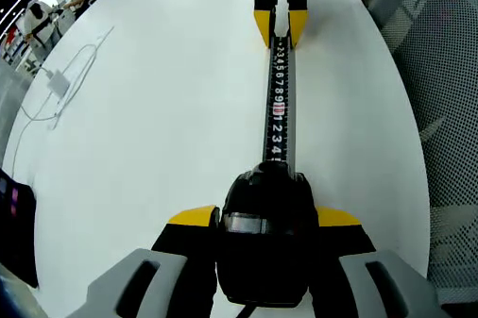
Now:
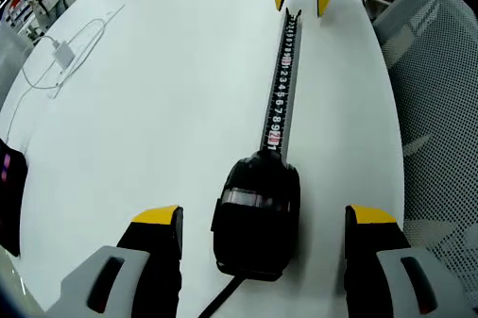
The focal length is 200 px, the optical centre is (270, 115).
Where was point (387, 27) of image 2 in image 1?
[383, 11]
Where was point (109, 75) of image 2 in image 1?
[106, 100]
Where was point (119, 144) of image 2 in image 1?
[122, 168]
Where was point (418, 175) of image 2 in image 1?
[438, 161]
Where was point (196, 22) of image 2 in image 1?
[186, 34]
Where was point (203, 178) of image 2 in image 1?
[210, 194]
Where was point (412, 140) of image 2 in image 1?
[428, 124]
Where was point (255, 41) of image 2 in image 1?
[249, 44]
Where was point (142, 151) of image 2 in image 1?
[145, 172]
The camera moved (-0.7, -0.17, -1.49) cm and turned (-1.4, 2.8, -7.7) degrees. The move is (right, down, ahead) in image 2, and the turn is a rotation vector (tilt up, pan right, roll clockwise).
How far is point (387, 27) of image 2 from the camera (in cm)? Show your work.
In image 1: (383, 11)
Lens distortion: too large to triangulate
Depth ≈ 28.8 cm
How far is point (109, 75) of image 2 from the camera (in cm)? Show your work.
In image 1: (106, 100)
Lens distortion: too large to triangulate
Depth ≈ 24.2 cm
